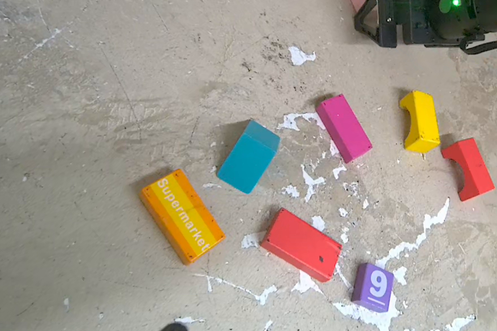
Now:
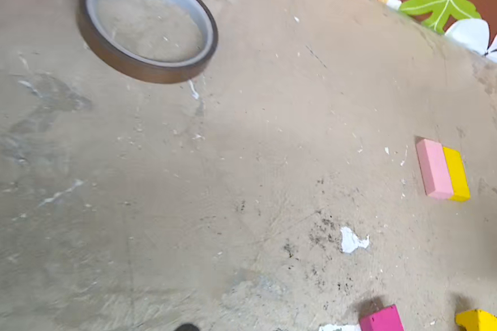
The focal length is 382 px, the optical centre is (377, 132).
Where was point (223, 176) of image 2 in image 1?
[175, 16]
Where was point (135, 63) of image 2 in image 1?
out of view
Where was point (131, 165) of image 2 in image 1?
[95, 14]
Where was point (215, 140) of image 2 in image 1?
out of view
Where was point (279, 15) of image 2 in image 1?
out of view
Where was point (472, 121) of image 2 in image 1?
out of view
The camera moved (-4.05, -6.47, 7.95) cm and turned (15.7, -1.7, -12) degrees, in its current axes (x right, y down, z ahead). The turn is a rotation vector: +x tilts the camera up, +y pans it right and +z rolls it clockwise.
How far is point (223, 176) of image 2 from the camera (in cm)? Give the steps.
Same point in image 1: (175, 16)
Lens distortion: small, but non-square pixels can throw off triangulation
Depth ≈ 27.9 cm
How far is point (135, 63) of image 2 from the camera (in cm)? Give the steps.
Same point in image 1: out of view, so can't triangulate
Depth ≈ 26.4 cm
